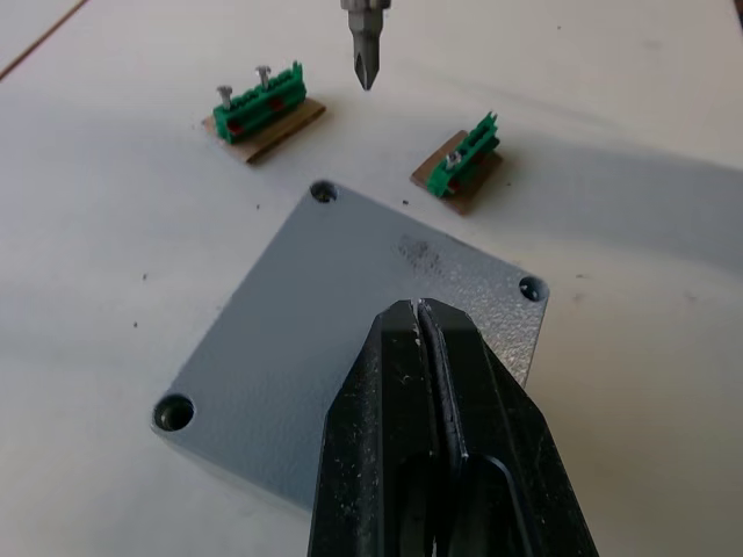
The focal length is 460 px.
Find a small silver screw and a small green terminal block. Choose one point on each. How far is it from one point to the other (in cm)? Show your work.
Small silver screw: pixel (223, 89), depth ≈ 18.2 cm
Small green terminal block: pixel (455, 171), depth ≈ 19.4 cm
Difference across the image ≈ 10.0 cm
Depth difference = 19.4 - 18.2 = 1.2 cm
Straight-line distance = √(difference across the image² + depth difference²) = √(10.0² + 1.2²) = 10.1 cm
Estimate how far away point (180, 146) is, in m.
0.20
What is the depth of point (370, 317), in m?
0.10
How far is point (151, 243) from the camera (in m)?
0.17
